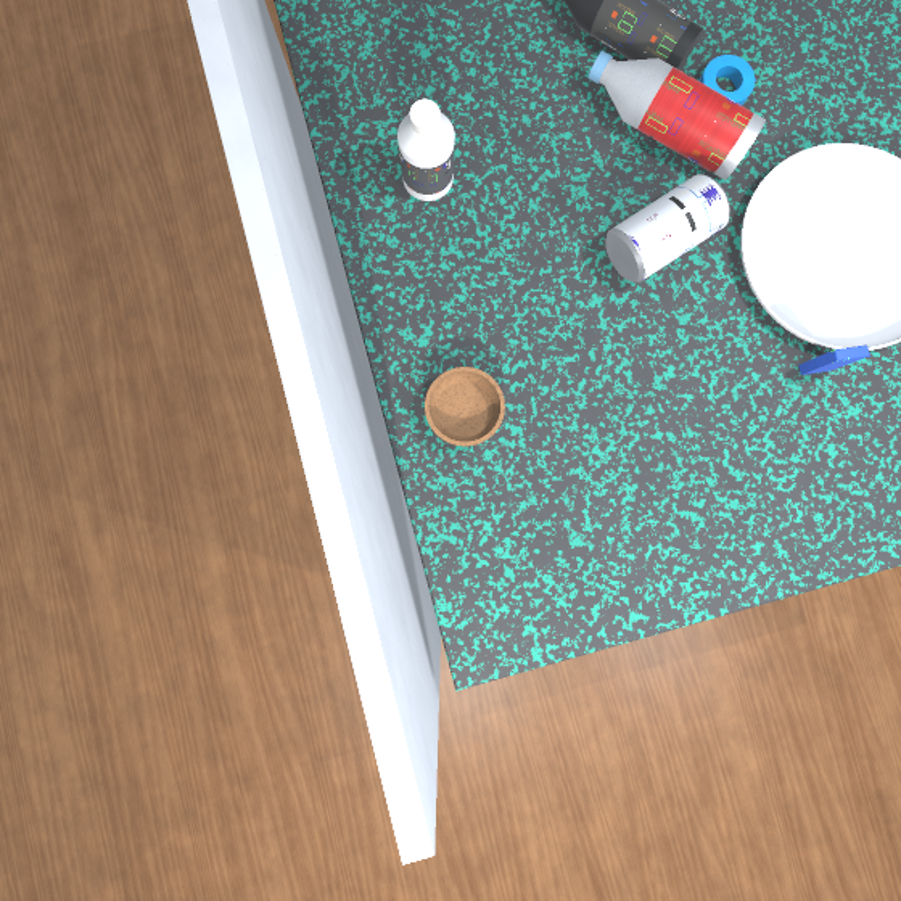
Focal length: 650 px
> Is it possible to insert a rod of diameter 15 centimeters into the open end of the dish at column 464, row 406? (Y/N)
N
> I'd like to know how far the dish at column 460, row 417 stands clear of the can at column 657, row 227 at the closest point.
Approximately 19 centimeters
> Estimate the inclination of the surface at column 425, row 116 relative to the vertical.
Approximately 89°
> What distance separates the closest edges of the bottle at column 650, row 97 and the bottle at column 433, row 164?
Approximately 18 centimeters
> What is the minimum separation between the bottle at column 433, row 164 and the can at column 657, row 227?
Approximately 19 centimeters
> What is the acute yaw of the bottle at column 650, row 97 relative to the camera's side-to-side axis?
Approximately 32°
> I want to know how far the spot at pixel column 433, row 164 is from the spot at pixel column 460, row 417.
Approximately 27 centimeters
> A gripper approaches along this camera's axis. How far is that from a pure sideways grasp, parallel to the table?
Approximately 84°
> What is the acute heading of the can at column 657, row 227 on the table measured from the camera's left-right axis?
Approximately 33°
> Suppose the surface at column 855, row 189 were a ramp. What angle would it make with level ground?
Approximately 0°
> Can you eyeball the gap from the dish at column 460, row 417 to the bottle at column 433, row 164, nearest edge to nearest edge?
Approximately 21 centimeters
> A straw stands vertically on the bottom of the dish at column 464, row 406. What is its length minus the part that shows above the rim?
Approximately 2 centimeters
